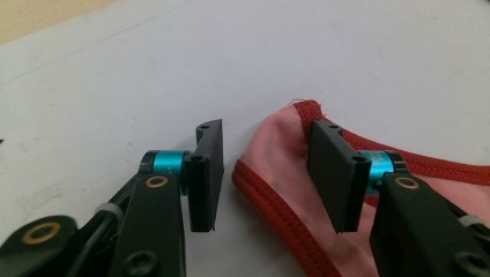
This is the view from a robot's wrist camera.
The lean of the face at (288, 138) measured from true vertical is 64°.
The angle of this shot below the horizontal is 65°.
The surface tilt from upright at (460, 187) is 88°.
